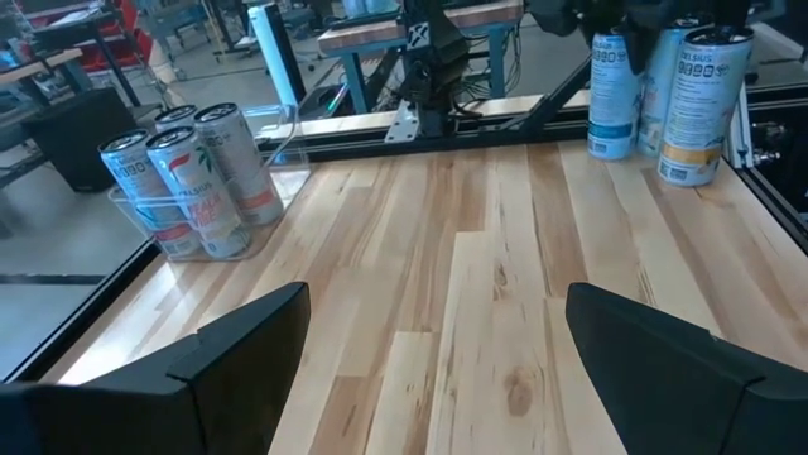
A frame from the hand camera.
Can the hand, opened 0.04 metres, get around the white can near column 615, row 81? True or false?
false

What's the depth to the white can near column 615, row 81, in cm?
Roughly 47.7 centimetres from the viewpoint.

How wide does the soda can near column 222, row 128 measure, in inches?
Probably around 2.0 inches.

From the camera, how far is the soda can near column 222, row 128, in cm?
Estimated at 48.0 centimetres.

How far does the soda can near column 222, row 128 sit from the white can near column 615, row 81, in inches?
About 18.3 inches apart.

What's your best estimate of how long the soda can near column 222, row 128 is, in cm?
Estimated 16.2 centimetres.

